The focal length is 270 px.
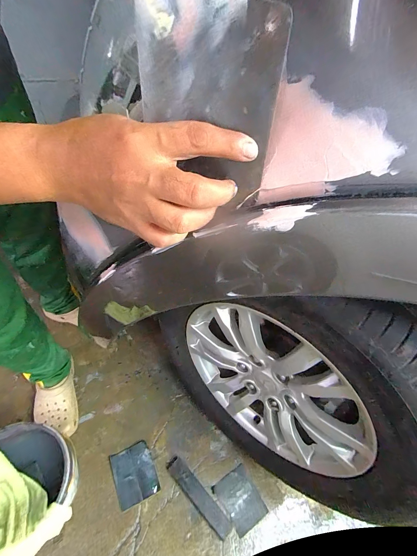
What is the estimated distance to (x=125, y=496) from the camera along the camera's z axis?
0.771m

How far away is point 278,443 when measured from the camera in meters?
0.733

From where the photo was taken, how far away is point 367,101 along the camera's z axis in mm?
193

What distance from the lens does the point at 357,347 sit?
0.383 m

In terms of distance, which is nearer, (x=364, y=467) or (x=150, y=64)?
(x=150, y=64)

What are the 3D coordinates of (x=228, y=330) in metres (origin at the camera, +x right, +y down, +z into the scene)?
(0.047, 0.122, 0.621)

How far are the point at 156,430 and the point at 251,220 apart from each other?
878 millimetres

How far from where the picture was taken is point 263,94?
189mm

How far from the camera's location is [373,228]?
2.240 feet

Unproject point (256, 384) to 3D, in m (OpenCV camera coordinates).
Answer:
(0.125, 0.274, 0.695)

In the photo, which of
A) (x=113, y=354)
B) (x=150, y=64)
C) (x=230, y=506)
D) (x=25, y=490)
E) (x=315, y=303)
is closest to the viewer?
(x=150, y=64)

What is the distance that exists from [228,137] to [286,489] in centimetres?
103.0

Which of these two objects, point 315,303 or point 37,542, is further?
point 37,542

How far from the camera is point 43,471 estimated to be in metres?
0.636

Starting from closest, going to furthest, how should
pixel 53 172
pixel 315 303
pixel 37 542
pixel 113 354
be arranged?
1. pixel 53 172
2. pixel 315 303
3. pixel 37 542
4. pixel 113 354

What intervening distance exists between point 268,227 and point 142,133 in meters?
0.118

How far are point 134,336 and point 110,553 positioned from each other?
0.598m

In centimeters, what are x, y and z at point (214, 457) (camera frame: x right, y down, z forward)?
(1.8, 57.8, 86.9)

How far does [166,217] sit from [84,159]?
7.5 cm

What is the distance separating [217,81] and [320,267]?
656 millimetres

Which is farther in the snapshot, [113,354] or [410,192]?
[113,354]

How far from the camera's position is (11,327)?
23.37 inches

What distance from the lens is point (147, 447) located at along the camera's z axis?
2.773 feet
